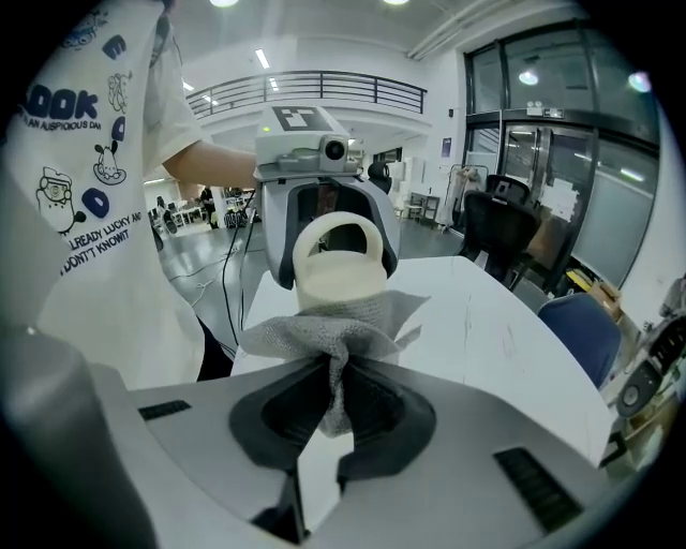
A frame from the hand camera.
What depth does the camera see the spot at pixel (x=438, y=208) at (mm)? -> about 3351 mm
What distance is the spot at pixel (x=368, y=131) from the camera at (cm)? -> about 362.4 cm
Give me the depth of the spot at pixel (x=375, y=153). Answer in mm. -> about 4652 mm
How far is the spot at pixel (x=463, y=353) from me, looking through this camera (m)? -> about 0.226 m
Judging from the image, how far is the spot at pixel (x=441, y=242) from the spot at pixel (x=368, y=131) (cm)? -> about 377.5 cm
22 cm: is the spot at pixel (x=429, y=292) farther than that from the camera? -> yes
